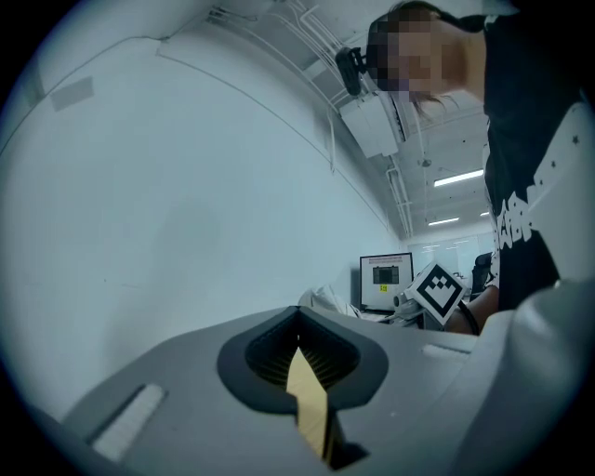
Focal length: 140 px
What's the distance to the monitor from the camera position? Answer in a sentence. In this image, the depth of the monitor is roughly 96.2cm.
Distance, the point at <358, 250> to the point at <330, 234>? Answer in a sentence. The straight-line distance between the point at <358, 250> and the point at <330, 234> is 57.8cm.
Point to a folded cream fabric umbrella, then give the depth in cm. I don't see the folded cream fabric umbrella anywhere in the frame.
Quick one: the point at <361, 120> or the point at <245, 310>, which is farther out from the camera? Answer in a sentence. Checking the point at <245, 310> against the point at <361, 120>, the farther from the camera turns out to be the point at <361, 120>.
